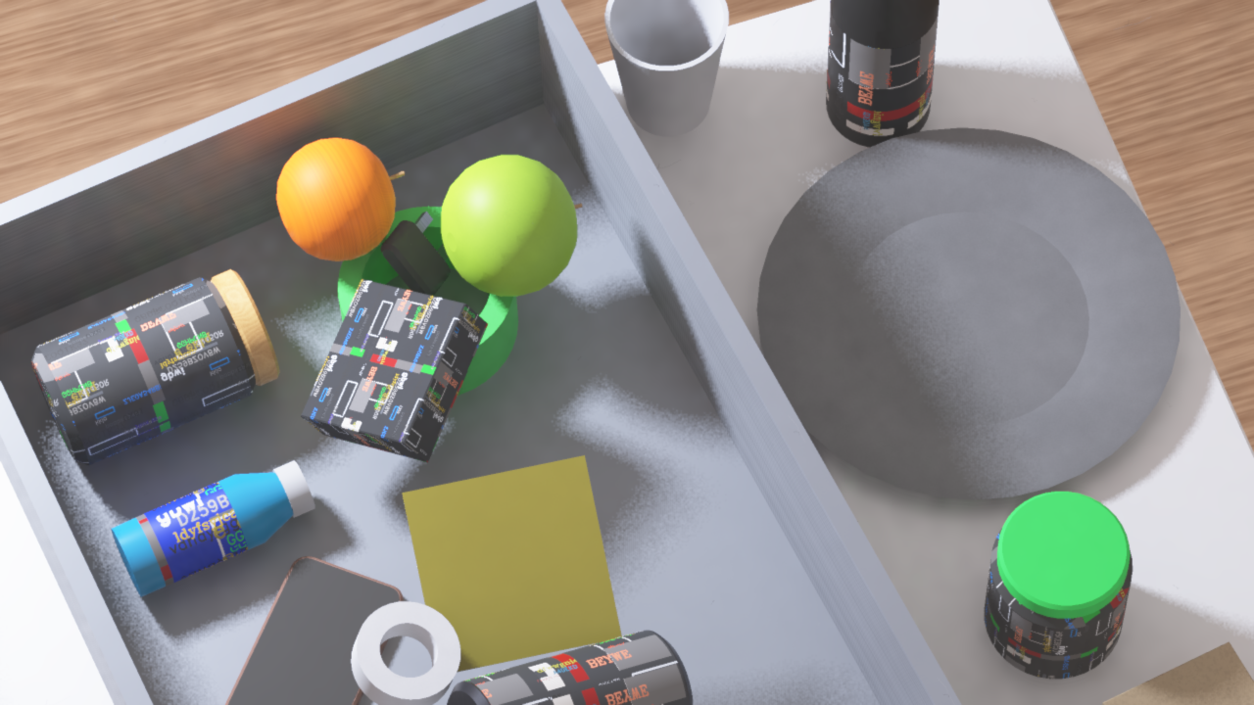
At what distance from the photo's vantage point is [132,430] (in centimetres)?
245.2

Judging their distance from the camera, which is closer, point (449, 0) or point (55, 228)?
point (55, 228)

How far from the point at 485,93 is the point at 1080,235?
36.4 centimetres

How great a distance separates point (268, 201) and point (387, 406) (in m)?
0.20

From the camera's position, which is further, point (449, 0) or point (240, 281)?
point (449, 0)

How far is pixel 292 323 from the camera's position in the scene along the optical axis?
99.74 inches

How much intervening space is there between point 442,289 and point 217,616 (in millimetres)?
245

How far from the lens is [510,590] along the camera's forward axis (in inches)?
92.61

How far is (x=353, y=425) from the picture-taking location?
2.41 metres

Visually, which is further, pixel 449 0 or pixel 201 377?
pixel 449 0

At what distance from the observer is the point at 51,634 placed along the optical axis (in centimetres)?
244.6

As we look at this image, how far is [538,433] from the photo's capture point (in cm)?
249.6

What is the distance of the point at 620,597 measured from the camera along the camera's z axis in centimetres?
244.6

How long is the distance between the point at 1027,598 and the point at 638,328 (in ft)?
1.04

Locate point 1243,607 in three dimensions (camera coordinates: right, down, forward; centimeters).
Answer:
(35.1, 14.5, 243.9)

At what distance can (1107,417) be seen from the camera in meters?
2.48

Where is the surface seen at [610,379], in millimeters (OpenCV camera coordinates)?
(-9, 16, 2512)
